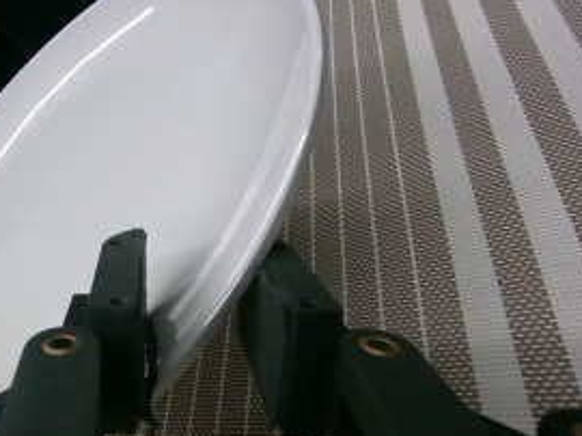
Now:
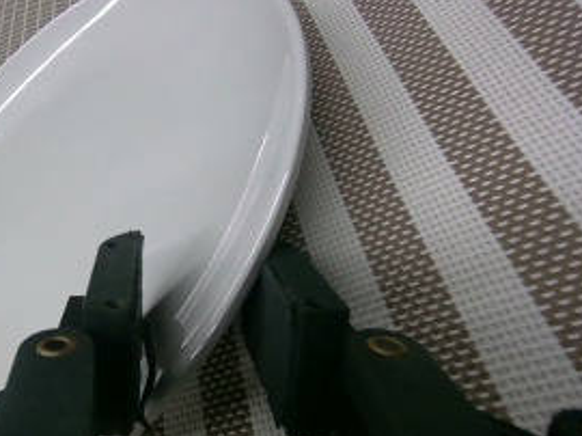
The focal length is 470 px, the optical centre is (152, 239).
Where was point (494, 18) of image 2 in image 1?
out of view
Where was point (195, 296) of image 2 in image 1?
moved
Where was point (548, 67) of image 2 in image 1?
out of view
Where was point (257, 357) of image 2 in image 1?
on the gripper
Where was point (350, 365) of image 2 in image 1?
on the gripper
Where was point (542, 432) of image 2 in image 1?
on the gripper
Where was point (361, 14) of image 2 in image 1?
out of view
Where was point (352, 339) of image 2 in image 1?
on the gripper
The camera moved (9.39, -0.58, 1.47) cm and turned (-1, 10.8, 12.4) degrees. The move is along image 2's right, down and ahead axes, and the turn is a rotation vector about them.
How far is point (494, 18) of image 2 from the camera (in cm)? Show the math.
Match in image 1: out of view, so can't triangulate
Depth by eye ≈ 10.9 cm
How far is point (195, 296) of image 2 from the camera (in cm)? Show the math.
Match in image 1: it moved, so can't triangulate
Depth by eye ≈ 8.6 cm
